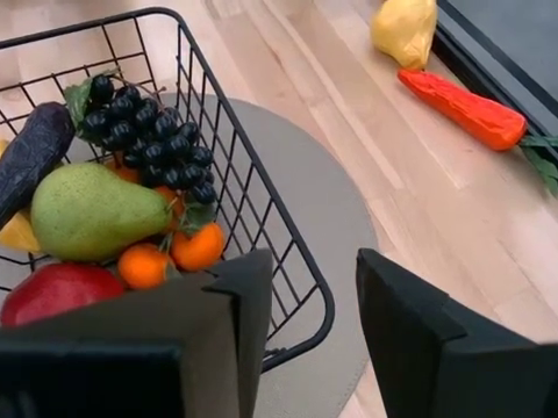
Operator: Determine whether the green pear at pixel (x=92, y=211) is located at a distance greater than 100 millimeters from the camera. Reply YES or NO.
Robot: YES
